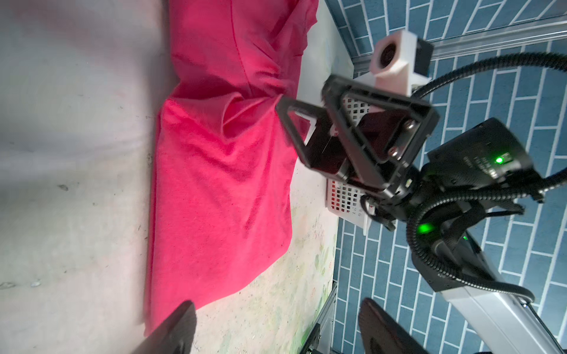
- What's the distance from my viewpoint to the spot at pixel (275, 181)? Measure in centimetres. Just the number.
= 25.4
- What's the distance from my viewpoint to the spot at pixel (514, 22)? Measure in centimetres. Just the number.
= 46.0
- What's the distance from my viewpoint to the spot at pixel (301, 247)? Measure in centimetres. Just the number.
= 42.2
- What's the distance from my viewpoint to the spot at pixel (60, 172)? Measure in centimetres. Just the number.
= 10.5
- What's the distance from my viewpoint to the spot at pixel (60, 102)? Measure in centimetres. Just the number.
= 10.2
